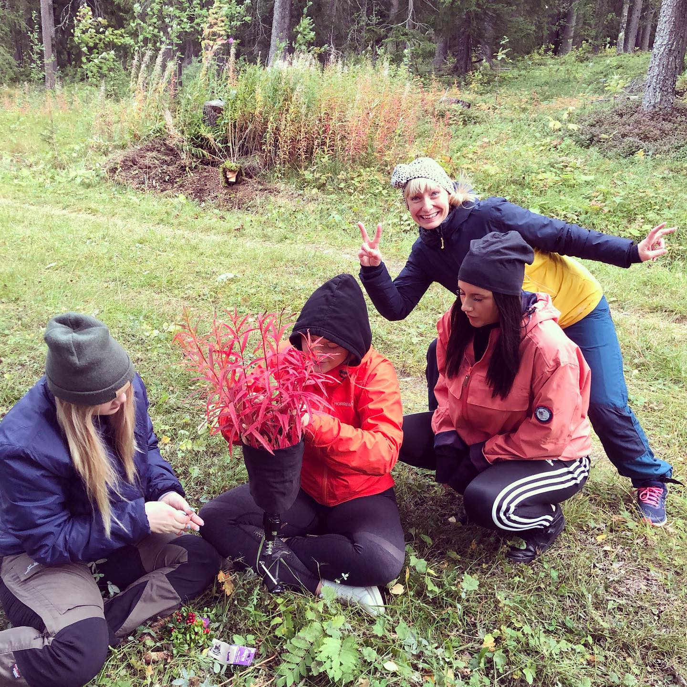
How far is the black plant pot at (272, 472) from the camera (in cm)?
196.8
